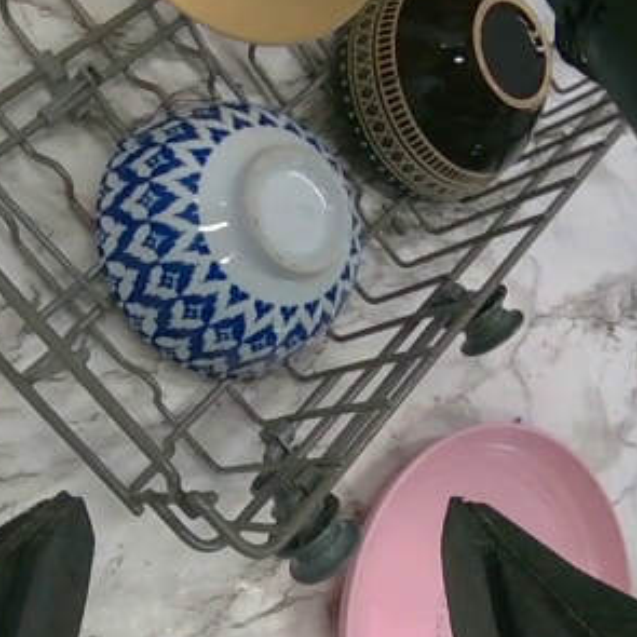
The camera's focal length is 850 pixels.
The blue-white bowl at 225,232 is approximately 98 mm in width.
Relative to the camera, the pink white-dotted plate at 508,467 sits at a depth of 452 mm.
